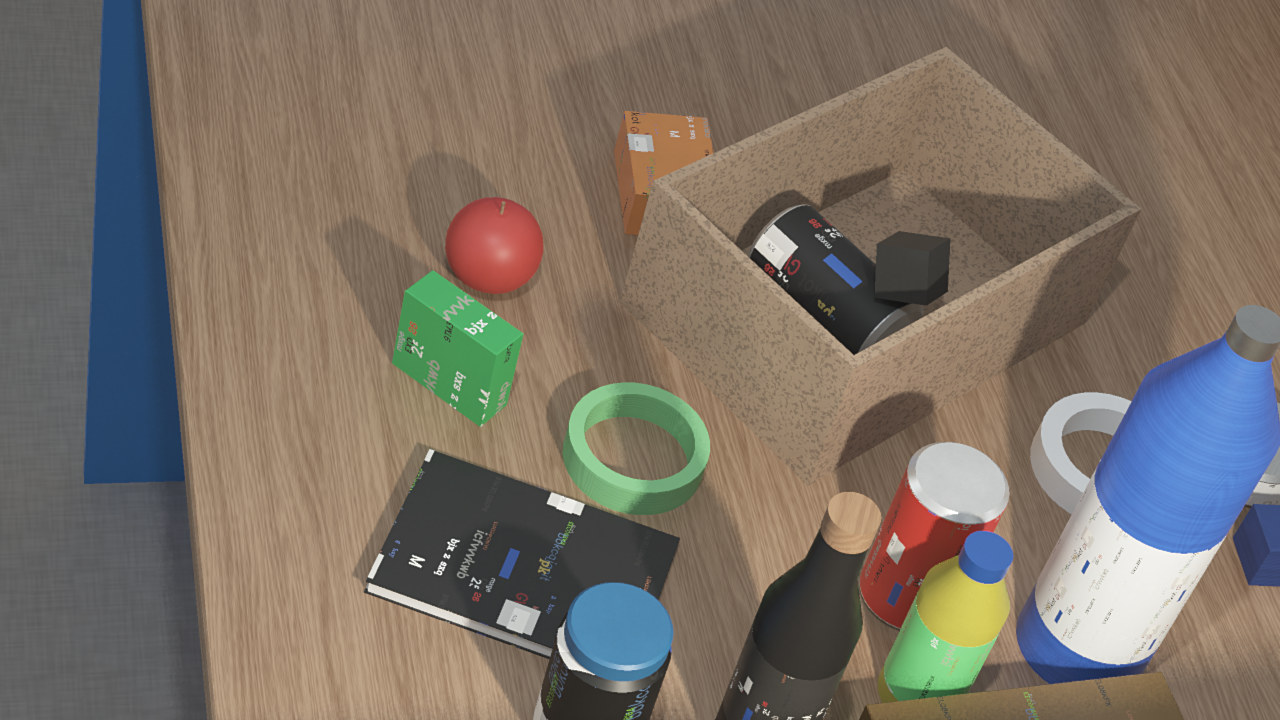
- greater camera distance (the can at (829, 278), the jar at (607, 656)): the can
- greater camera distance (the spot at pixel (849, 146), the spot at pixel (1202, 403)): the spot at pixel (849, 146)
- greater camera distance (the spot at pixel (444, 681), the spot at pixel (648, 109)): the spot at pixel (648, 109)
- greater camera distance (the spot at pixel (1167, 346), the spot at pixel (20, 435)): the spot at pixel (20, 435)
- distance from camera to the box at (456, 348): 154 centimetres
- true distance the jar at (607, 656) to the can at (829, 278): 42 centimetres
